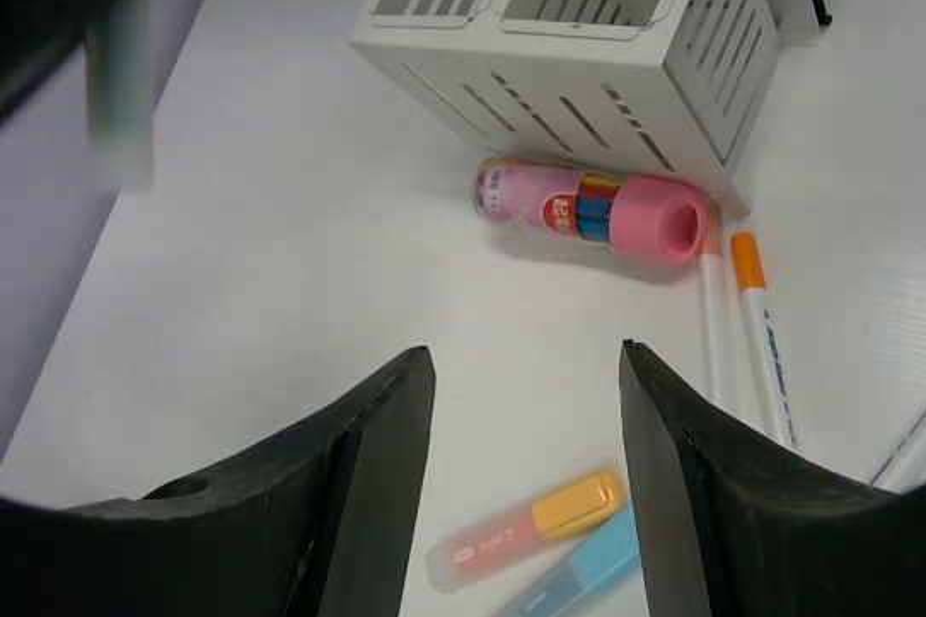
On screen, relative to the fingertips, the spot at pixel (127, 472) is lower.
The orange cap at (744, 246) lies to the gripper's right.
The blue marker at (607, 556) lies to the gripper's right.
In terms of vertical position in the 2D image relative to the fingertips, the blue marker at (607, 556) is further down.
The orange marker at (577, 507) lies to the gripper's right.
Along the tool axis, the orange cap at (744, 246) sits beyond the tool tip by 14 centimeters.
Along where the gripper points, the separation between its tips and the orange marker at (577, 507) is 4 centimeters.
